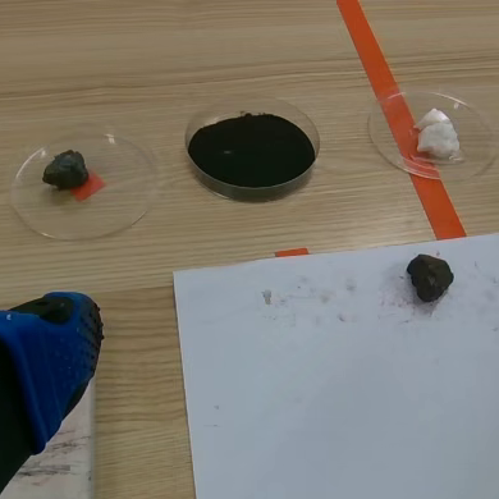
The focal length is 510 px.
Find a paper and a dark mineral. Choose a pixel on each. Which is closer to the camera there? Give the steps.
Paper: pixel (378, 476), depth ≈ 23.7 cm
Dark mineral: pixel (431, 275), depth ≈ 27.6 cm
Depths: 23.7 < 27.6
Closer to the camera: paper
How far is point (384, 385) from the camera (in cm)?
26.0
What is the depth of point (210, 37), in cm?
40.4
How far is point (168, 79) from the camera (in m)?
0.375
